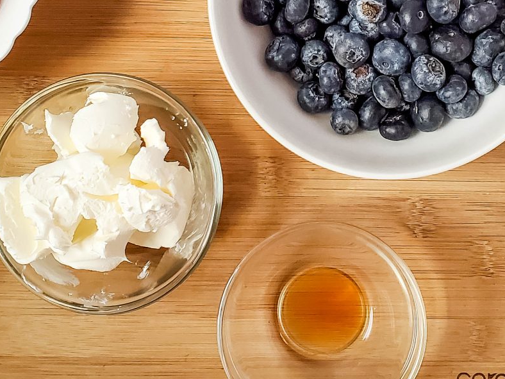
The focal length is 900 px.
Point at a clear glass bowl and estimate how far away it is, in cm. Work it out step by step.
Pixel: (145, 261)
Edges: (79, 74), (141, 306)
Span in the image = √((141 - 79)² + (306 - 74)²) = 240 px
Actual span ≈ 10.4 cm
Distance = focal length · actual span / span in the image = 900 · 10.4 / 240 = 39.0 cm
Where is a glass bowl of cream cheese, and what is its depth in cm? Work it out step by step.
Pixel: (102, 193)
Edges: (45, 297), (160, 88)
Span in the image = √((160 - 45)² + (297 - 88)²) = 239 px
Actual span ≈ 10.0 cm
Distance = focal length · actual span / span in the image = 900 · 10.0 / 239 = 37.7 cm
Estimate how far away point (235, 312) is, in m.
0.41
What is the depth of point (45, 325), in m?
0.41
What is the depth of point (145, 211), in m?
0.36
